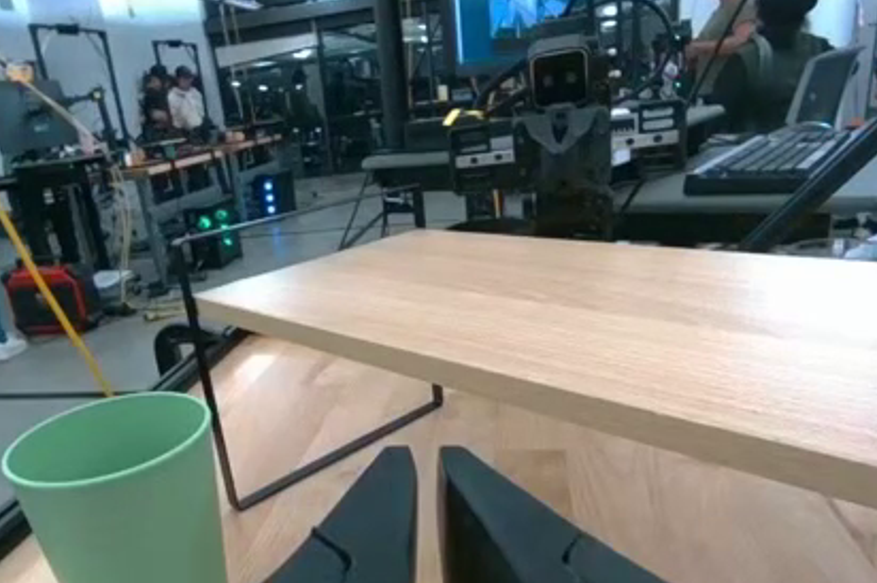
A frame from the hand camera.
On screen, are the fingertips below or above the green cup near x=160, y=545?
Above
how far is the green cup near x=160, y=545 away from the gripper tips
Approx. 20.0 centimeters
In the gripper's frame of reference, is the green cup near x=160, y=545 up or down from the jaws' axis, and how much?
Down: 10.9 centimeters
